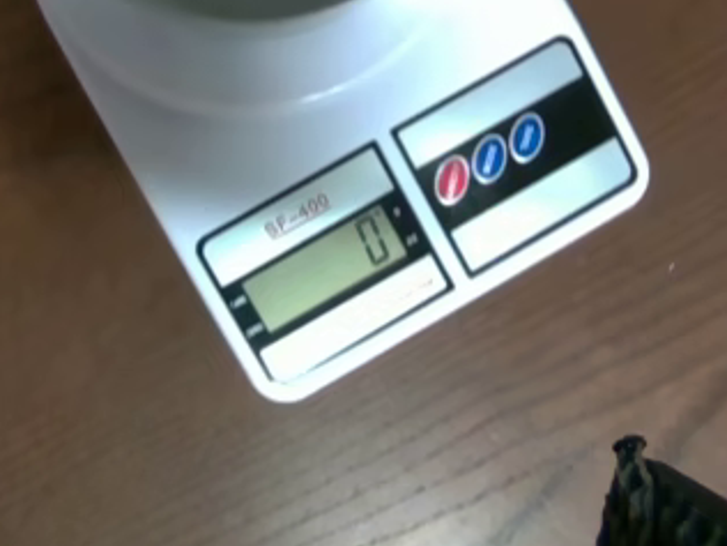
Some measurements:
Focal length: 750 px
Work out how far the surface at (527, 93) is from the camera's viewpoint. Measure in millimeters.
250
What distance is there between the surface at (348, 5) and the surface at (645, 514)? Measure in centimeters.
12.8
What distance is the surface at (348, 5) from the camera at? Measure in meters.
0.177
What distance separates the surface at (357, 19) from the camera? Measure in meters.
0.212
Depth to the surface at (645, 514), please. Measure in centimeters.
10.0
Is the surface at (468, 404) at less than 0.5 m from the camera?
Yes
